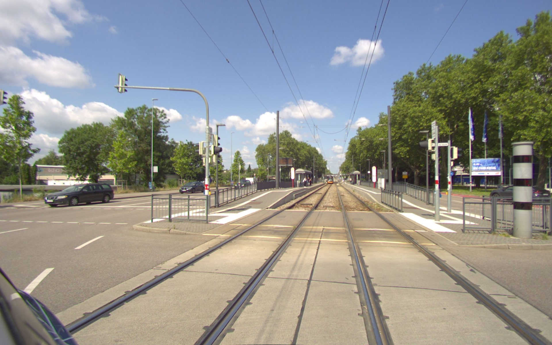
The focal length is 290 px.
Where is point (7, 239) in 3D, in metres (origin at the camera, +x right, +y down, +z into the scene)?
(-7.23, 1.79, 7.83)

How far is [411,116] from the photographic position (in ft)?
134

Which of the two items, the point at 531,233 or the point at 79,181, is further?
the point at 79,181

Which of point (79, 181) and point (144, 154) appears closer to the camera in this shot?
point (144, 154)

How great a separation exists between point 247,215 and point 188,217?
247 cm

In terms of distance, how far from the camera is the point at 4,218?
12.8 m

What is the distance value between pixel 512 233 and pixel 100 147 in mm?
66273

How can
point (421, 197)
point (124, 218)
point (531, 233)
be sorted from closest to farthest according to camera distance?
point (531, 233)
point (124, 218)
point (421, 197)

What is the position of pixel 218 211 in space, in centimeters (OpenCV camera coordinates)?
(-266, 192, 1432)

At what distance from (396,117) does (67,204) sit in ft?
157

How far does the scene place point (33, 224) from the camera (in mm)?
10838

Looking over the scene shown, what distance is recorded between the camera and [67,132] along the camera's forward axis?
184ft

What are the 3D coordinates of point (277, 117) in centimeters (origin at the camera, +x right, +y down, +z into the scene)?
(61, -578, 3166)

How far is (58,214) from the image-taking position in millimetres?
14335

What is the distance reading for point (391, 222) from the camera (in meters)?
10.0

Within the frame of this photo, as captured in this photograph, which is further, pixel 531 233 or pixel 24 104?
pixel 24 104

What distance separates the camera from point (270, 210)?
14547mm

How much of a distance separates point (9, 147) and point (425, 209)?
1221 inches

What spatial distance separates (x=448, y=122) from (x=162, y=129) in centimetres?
5447

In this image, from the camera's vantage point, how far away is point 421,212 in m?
13.8

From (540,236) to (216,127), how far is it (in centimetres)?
1392

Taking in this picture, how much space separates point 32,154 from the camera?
24701 mm

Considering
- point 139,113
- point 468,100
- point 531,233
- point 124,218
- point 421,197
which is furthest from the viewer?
point 139,113
